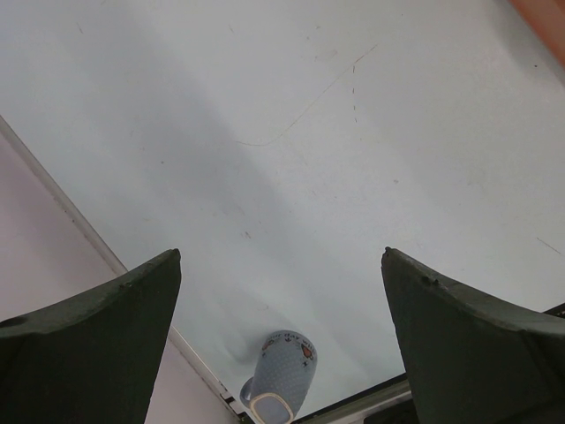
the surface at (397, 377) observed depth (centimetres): 40.3
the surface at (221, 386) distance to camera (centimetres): 48.4
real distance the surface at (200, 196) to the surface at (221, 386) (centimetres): 27.8
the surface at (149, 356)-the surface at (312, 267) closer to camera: surface at (149, 356)
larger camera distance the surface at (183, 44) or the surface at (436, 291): surface at (183, 44)
